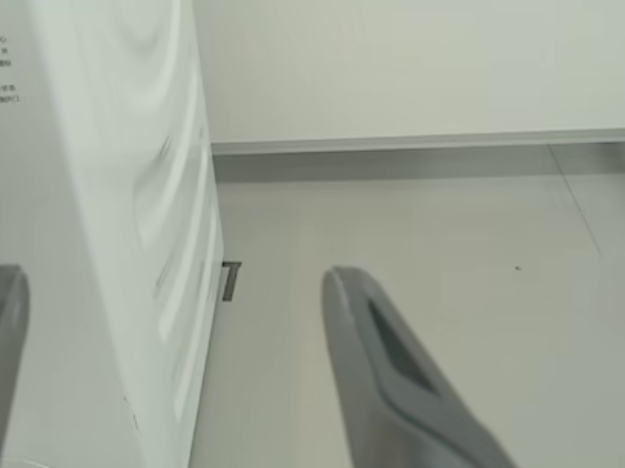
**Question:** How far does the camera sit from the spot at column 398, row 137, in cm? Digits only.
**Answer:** 105.9

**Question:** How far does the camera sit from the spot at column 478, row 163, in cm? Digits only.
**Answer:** 116.0

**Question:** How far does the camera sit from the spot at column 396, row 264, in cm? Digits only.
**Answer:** 94.8

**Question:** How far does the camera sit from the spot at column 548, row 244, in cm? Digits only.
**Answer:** 97.5

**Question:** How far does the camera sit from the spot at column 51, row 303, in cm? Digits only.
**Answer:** 44.8

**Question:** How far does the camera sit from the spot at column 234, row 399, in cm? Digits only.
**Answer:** 76.0

